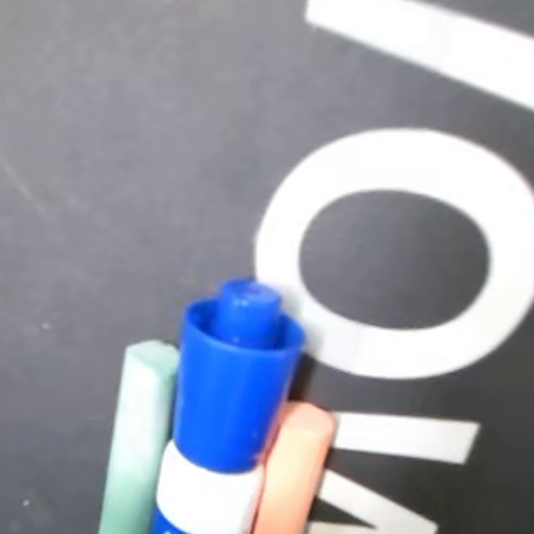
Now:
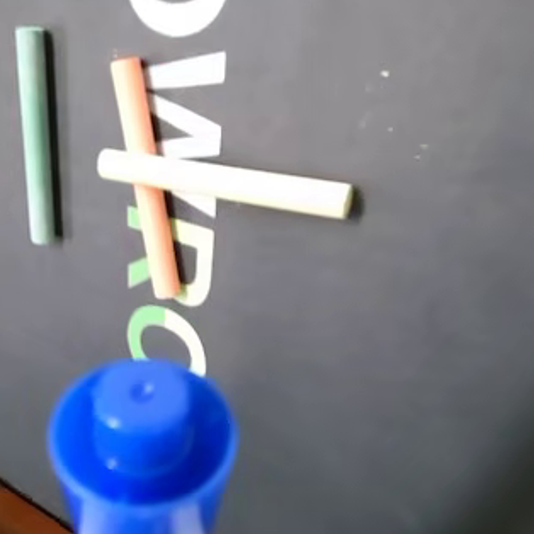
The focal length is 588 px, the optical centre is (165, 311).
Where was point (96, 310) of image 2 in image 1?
out of view
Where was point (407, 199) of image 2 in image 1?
out of view
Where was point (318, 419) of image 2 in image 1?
out of view
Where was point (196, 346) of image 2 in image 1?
out of view
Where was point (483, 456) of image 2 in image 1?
out of view
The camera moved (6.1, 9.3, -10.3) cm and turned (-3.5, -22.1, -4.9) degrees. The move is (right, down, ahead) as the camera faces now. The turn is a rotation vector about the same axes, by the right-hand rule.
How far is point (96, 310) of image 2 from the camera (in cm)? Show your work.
Match in image 1: out of view, so can't triangulate
Depth by eye ≈ 25.2 cm
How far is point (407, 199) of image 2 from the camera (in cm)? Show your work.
Match in image 1: out of view, so can't triangulate
Depth by eye ≈ 15.8 cm
